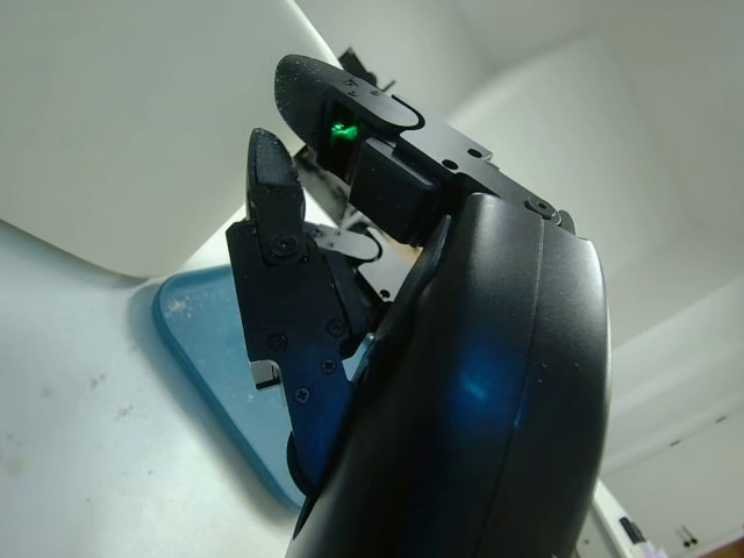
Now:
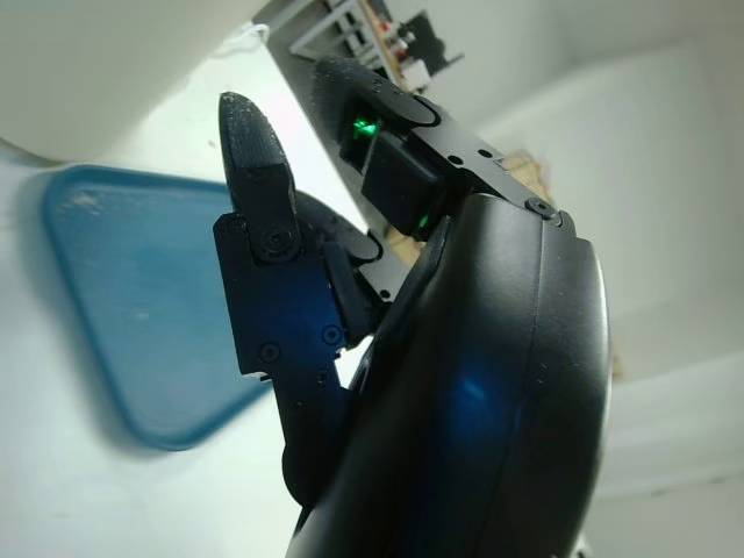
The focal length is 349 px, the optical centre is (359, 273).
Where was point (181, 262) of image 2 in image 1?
hidden
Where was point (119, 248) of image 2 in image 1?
[215, 340]
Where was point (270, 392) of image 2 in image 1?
hidden
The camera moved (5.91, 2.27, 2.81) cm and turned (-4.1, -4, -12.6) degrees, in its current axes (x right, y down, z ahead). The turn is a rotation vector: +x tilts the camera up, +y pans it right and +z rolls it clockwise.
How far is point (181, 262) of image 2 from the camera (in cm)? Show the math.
Same point in image 1: hidden, so can't triangulate
Estimated depth ≈ 23.7 cm
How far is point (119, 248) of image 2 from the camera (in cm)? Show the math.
Same point in image 1: (215, 340)
Lens distortion: small
With the camera's turn undone = (215, 340) rotated by (4.1, 4, 12.6) degrees = (236, 284)
Parallax in x = 236 - 119 = 117 px
Pixels from centre = 236 - 359 = -123 px
Depth = (focal length * move right - pixels from centre * move ahead) / parallax = (349 * 5.91 - (-123) * 2.81) / 117 = (2062.59 - (-345.63)) / 117 = 2408.22 / 117 = 20.6 cm
